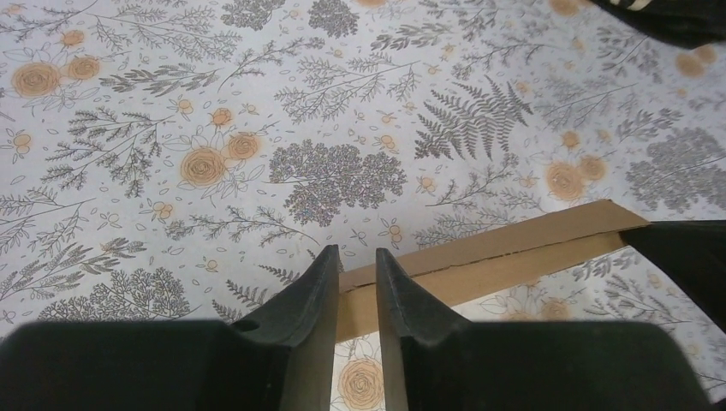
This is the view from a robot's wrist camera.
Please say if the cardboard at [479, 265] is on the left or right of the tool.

right

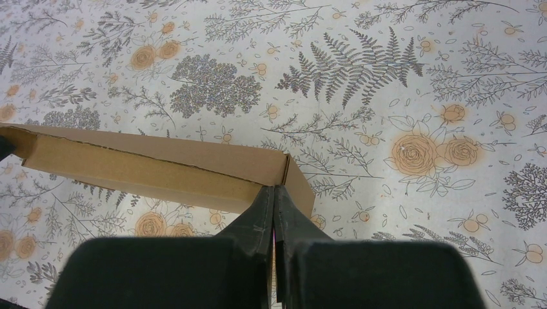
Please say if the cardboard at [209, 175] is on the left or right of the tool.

left

